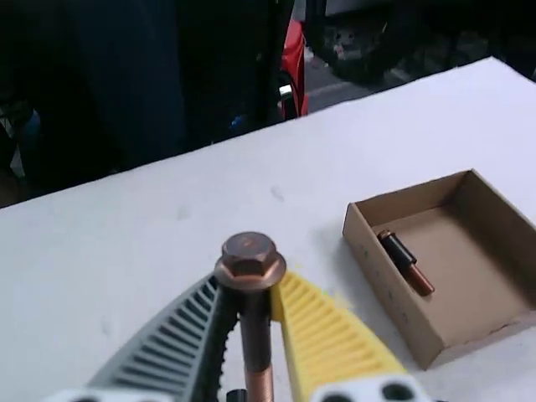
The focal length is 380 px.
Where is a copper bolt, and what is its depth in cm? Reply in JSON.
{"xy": [249, 265], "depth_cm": 10.9}
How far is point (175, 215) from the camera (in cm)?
42.6
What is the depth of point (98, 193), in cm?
45.6
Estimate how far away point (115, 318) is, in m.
0.350
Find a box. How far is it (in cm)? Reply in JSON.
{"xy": [470, 240], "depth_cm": 41.2}
